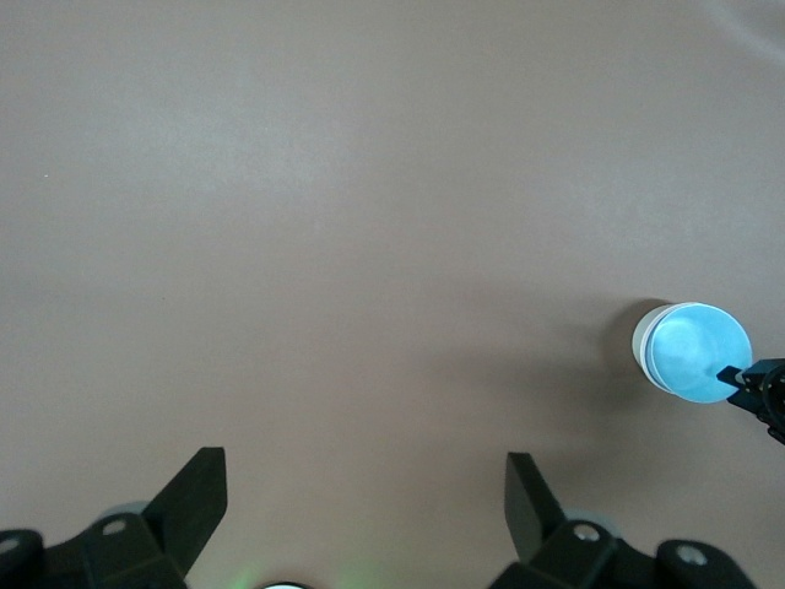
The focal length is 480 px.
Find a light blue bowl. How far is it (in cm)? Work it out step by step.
Position in the image: (696, 340)
Edge pixels: (677, 395), (719, 309)
Apparent size = sqrt((719 - 677)^2 + (395 - 309)^2) = 96 px
Actual size ≈ 11.9 cm
Distance from the camera = focal length * actual size / apparent size = 480 * 11.9 / 96 = 59.5 cm
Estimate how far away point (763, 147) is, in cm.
60.0
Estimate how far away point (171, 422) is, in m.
0.654
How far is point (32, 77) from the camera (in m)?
0.579
